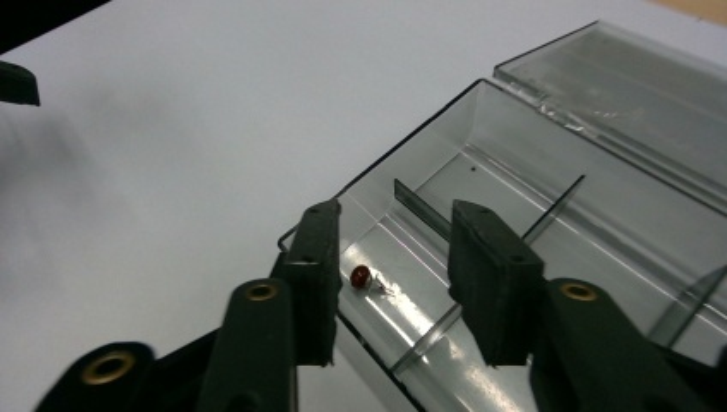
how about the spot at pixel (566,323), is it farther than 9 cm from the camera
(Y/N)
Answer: N
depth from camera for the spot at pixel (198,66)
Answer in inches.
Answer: 11 in
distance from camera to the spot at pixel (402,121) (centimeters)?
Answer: 23 cm
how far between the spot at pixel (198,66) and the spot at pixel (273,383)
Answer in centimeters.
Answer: 29 cm
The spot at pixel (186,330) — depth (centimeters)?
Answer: 18 cm
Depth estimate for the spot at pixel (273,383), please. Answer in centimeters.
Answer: 5 cm
